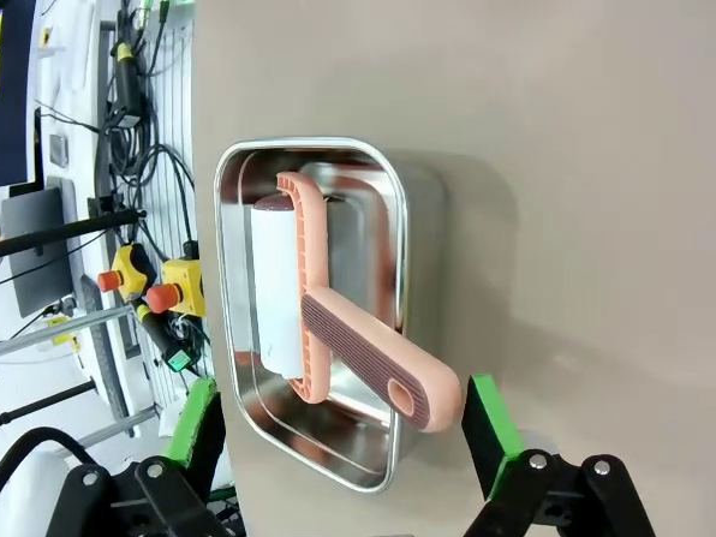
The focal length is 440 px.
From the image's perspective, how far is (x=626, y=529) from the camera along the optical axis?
67mm

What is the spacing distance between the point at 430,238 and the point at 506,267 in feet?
0.14

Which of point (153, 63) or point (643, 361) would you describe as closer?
point (643, 361)

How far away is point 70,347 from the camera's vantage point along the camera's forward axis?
4.484 ft

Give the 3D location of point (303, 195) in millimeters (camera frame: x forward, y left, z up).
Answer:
(216, 28, 37)

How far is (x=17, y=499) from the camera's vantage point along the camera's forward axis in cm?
39.0

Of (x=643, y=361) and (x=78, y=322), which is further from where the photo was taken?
(x=78, y=322)

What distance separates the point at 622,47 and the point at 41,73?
54.85 inches

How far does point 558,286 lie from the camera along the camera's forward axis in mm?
191

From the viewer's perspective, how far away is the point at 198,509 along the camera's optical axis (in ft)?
0.26

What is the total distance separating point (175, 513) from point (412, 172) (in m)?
0.16

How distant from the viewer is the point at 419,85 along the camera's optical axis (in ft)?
0.70

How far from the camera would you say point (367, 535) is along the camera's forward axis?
0.32m

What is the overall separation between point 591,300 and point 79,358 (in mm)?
1436

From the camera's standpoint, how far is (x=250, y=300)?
26.7 centimetres

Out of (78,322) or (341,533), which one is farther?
(78,322)

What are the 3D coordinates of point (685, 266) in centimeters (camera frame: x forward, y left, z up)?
(15.1, -14.2, 0.2)

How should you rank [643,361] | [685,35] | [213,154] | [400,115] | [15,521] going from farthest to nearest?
[15,521] > [213,154] > [400,115] > [643,361] > [685,35]

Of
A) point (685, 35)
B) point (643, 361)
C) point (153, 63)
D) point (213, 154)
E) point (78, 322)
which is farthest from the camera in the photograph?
point (78, 322)

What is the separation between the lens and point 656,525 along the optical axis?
170 mm

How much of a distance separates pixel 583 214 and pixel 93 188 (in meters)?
0.90

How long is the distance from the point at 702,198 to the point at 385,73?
172 millimetres

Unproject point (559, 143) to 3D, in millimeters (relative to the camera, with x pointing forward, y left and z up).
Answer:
(177, -91, 57)
